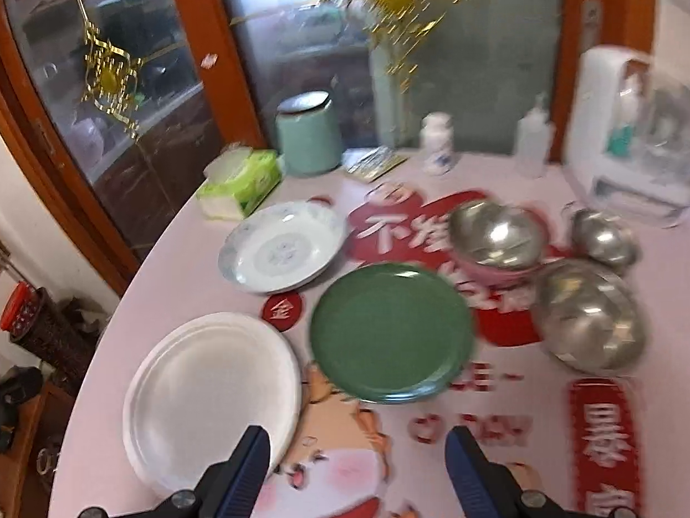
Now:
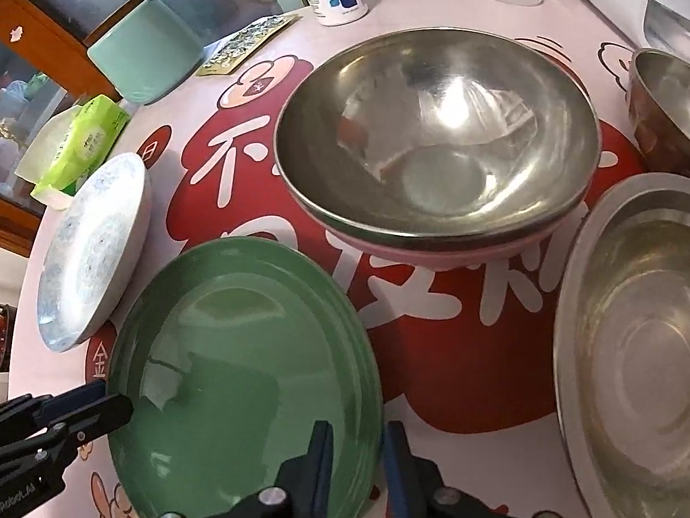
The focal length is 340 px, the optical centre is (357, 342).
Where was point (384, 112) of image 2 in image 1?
[476, 231]
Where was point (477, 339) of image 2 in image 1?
[501, 316]
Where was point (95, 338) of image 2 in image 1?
[275, 297]
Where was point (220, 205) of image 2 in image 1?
[380, 252]
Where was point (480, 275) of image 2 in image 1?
[500, 297]
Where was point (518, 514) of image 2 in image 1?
[524, 379]
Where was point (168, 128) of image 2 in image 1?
[327, 198]
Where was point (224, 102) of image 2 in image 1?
[371, 199]
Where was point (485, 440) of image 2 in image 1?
[507, 350]
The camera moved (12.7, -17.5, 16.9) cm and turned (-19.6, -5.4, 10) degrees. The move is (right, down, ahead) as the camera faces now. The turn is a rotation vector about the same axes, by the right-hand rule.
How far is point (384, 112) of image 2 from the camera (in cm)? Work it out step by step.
In image 1: (476, 231)
Lens distortion: too large to triangulate
Depth: about 12.0 cm
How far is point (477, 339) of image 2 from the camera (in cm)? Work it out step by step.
In image 1: (501, 316)
Lens distortion: too large to triangulate
Depth: about 14.0 cm
